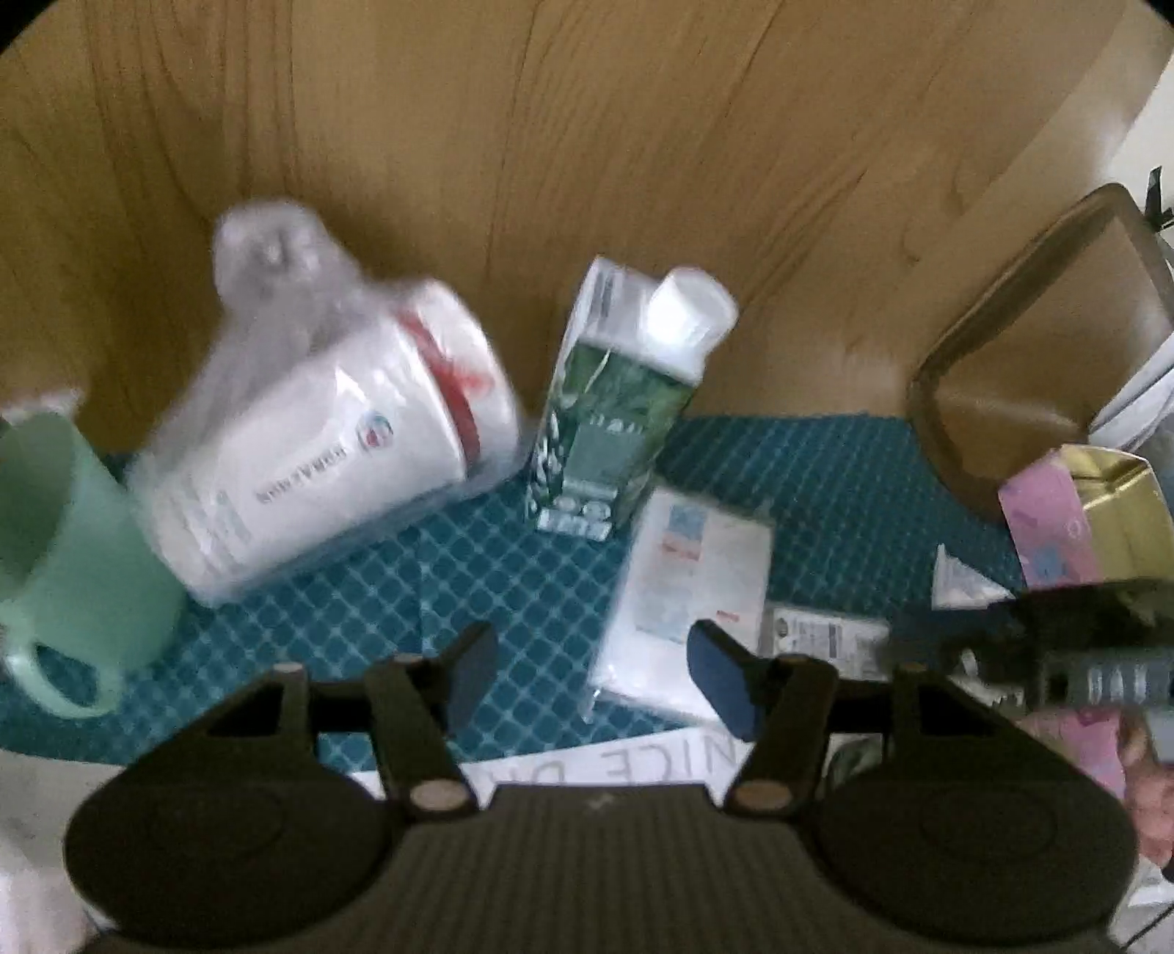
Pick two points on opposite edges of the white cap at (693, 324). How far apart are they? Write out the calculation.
Actual size ≈ 2.6 cm
Edge pixels: (650, 297), (720, 341)
Apparent size = √((720 − 650)² + (341 − 297)²) = 83 px
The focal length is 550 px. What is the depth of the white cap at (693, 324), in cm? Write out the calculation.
Depth = focal length × actual size ÷ apparent size = 550 × 2.6 ÷ 83 = 17.2 cm
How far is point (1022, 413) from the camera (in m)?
0.401
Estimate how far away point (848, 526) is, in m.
0.311
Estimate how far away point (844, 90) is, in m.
0.167
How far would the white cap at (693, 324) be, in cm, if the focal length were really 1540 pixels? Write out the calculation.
Depth = focal length × actual size ÷ apparent size = 1540 × 2.6 ÷ 83 = 48.2 cm
